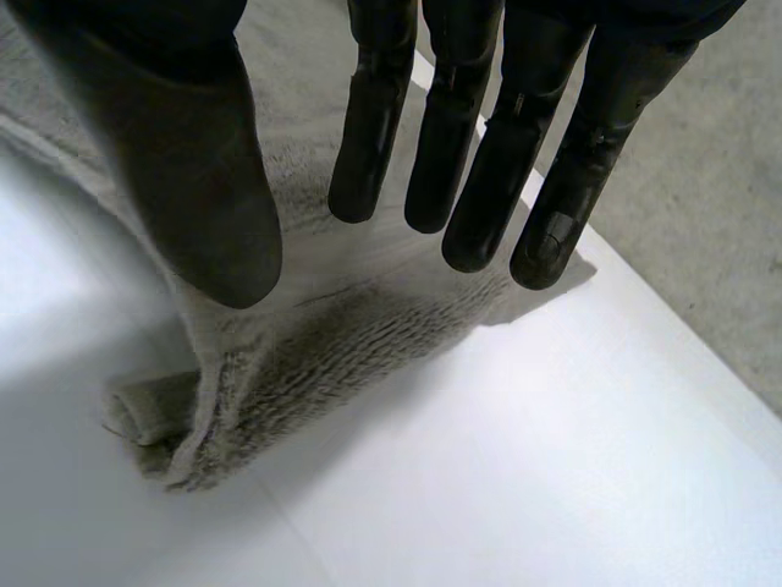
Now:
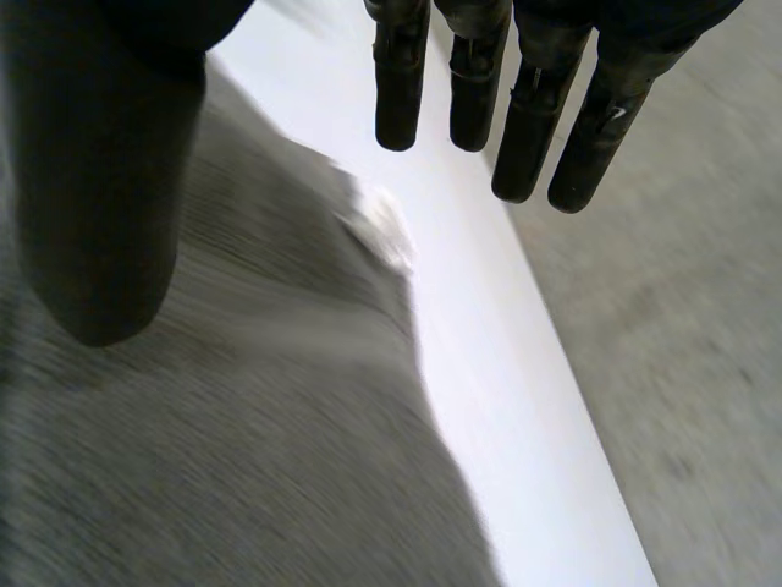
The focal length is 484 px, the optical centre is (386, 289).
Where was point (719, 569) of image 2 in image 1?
[674, 225]
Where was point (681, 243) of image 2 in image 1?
out of view
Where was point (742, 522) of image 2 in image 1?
[678, 172]
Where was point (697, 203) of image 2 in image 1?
out of view
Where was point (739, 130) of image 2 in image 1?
out of view
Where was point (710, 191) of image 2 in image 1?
out of view
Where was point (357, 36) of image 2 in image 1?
out of view
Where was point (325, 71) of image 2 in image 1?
out of view
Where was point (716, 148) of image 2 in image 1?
out of view
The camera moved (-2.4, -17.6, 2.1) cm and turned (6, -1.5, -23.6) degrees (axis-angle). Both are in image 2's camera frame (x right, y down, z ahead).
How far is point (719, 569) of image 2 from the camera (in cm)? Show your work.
Match in image 1: (674, 225)
Lens distortion: small
Without the rotation = (674, 225) rotated by (-6, 1.5, 23.6) degrees = (684, 399)
Shift in y = 399 - 569 = -170 px
Pixels from centre = 399 - 289 = 110 px
Depth = (focal length · move down - pixels from centre · move ahead) / shift = (484 · (-17.6) - 110 · 2.1) / (-170) = (-8518.4 - 231) / (-170) = -8749.4 / (-170) = 51.5 cm
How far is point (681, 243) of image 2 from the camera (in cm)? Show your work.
Match in image 1: out of view, so can't triangulate
Depth by eye ≈ 54.2 cm
